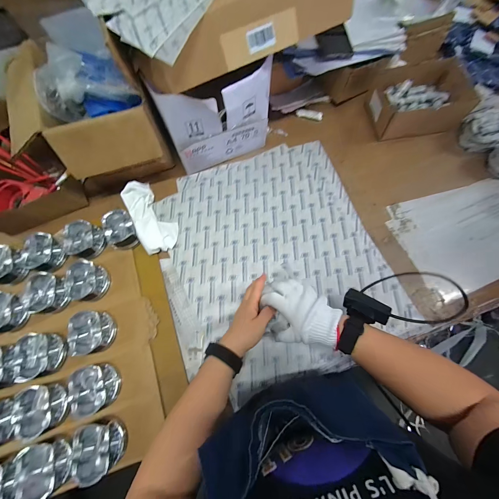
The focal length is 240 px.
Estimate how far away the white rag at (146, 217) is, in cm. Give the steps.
Opposite edges: (127, 183), (170, 249)
Actual size ≈ 18.7 cm
Size in the image = √((170 − 127)² + (249 − 183)²) = 79 px
Distance = focal length × actual size ÷ size in the image = 240 × 18.7 ÷ 79 = 56.8 cm
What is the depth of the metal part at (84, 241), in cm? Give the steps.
Opposite edges: (61, 239), (106, 239)
Actual size ≈ 10.4 cm
Size in the image = 106 − 61 = 45 px
Distance = focal length × actual size ÷ size in the image = 240 × 10.4 ÷ 45 = 55.5 cm
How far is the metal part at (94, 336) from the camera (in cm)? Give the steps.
Opposite edges: (67, 333), (116, 333)
Actual size ≈ 10.0 cm
Size in the image = 116 − 67 = 49 px
Distance = focal length × actual size ÷ size in the image = 240 × 10.0 ÷ 49 = 49.0 cm
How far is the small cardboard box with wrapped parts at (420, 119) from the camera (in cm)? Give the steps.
Opposite edges: (367, 110), (475, 89)
Actual size ≈ 28.5 cm
Size in the image = √((475 − 367)² + (110 − 89)²) = 110 px
Distance = focal length × actual size ÷ size in the image = 240 × 28.5 ÷ 110 = 62.2 cm
